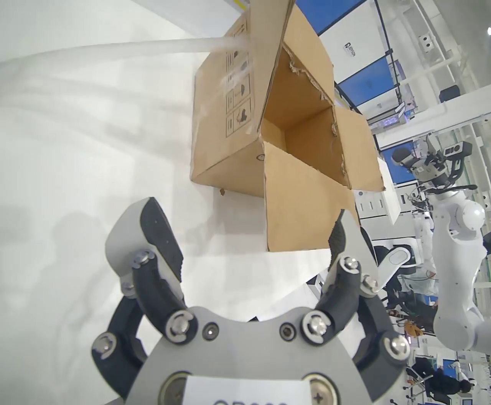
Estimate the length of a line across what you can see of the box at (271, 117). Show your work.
True size ~ 39.3 cm
Edges: (207, 57), (352, 194)
Size in the image = sqrt((352 - 207)**2 + (194 - 57)**2) = 199 px
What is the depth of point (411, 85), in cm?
573.8
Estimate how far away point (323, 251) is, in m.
0.61
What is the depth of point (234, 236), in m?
0.35
